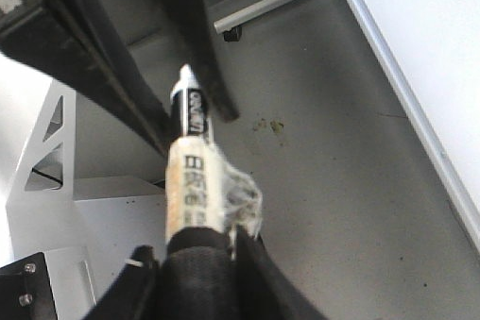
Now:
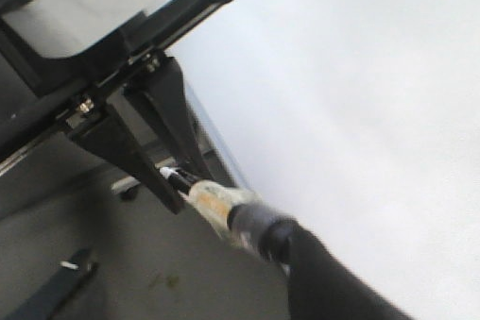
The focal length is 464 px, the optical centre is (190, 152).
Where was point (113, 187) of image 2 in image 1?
[217, 25]
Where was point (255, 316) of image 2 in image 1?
[364, 166]
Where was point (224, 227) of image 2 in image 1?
moved
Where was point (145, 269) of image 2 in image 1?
[249, 112]
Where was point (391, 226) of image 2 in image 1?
out of view
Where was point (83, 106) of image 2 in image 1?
moved
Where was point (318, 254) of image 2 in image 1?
on the gripper
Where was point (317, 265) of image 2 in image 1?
on the gripper
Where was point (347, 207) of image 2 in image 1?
out of view
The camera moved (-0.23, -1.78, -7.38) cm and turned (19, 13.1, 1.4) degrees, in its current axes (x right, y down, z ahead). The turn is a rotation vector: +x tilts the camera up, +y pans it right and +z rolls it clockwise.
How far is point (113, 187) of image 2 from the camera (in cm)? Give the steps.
In image 1: (217, 25)
Lens distortion: small
Corrected for the turn = (217, 25) rotated by (-19, -13.1, -1.4) degrees = (109, 183)
Parallax in x = 109 - 113 = -4 px, too small to triangulate
Depth ≈ 132.2 cm
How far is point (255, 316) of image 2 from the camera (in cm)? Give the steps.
In image 1: (364, 166)
Lens distortion: small
Corrected for the turn = (364, 166) rotated by (-19, -13.1, -1.4) degrees = (259, 319)
Parallax in x = 259 - 255 = 4 px, too small to triangulate
Depth ≈ 114.9 cm
